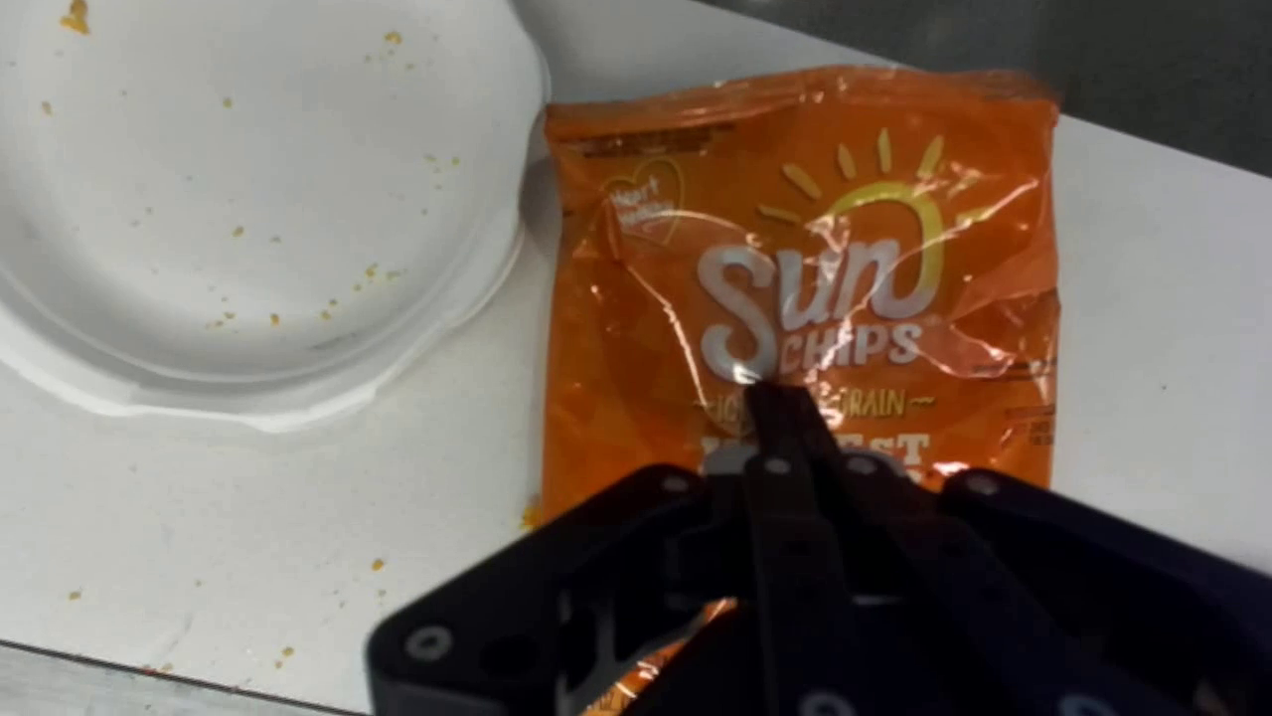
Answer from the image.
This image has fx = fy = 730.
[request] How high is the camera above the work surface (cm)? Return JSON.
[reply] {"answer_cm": 19.1}
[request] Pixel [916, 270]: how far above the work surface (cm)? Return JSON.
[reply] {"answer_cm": 4.1}
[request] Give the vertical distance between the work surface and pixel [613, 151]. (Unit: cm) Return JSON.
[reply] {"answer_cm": 3.4}
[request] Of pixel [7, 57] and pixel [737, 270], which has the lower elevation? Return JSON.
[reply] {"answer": "pixel [7, 57]"}
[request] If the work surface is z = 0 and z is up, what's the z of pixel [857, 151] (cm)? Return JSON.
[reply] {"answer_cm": 4.5}
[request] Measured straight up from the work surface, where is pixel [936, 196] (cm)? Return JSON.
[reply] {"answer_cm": 4.5}
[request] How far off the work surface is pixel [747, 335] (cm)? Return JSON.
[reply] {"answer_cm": 3.4}
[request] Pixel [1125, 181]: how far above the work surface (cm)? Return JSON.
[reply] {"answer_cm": 0.0}
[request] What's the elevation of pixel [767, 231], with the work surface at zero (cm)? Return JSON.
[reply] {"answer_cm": 3.9}
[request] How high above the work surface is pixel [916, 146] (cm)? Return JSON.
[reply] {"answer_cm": 4.6}
